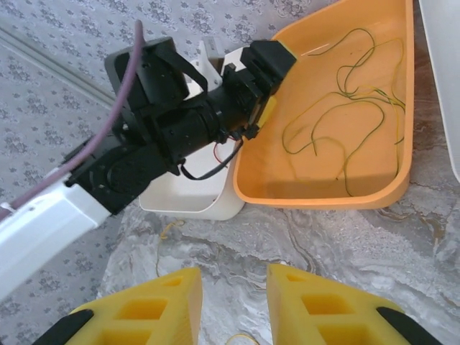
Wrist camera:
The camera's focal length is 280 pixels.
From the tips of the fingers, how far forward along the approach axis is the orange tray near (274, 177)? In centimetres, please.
Around 36.1 centimetres.

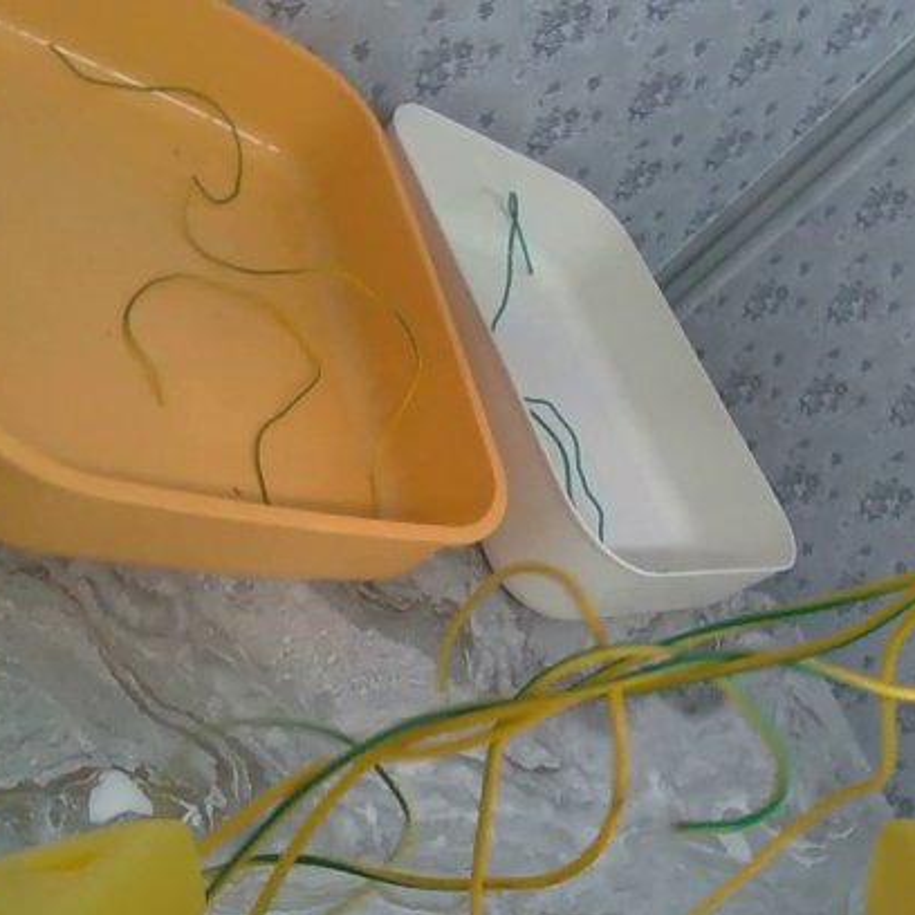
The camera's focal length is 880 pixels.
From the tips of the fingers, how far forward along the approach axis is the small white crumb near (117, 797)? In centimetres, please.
Around 16.6 centimetres.

